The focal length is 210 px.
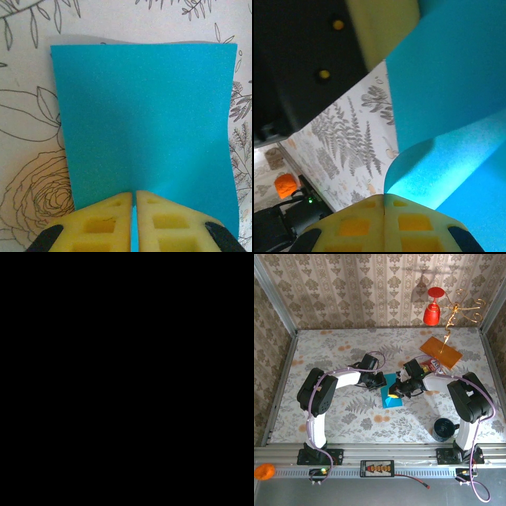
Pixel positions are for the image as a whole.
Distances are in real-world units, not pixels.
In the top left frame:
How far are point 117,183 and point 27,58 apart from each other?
0.190 ft

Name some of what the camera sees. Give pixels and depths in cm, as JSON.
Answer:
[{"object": "sheet", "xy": [144, 115], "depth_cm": 8.5}]

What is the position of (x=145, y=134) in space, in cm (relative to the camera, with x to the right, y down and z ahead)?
(0.8, 0.4, 8.8)

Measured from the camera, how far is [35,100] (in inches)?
2.43

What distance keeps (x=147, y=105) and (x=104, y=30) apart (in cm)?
3.3

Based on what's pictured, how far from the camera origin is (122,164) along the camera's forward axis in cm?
8.6

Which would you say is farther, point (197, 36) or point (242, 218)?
point (242, 218)

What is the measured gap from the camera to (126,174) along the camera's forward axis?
8.8cm

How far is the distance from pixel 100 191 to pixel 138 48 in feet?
0.190

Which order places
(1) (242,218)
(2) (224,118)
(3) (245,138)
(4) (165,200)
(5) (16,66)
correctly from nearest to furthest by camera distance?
(5) (16,66), (4) (165,200), (2) (224,118), (3) (245,138), (1) (242,218)

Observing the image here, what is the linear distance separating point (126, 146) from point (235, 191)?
0.351 feet

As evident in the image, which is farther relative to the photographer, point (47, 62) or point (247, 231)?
point (247, 231)

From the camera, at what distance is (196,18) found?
88 millimetres

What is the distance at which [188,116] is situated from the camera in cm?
9.9

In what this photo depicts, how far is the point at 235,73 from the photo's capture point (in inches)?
4.52

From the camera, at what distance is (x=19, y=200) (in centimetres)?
6.7

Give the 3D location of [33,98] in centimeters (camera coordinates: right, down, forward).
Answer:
(-2.7, -0.8, 6.1)

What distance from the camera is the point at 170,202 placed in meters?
0.078
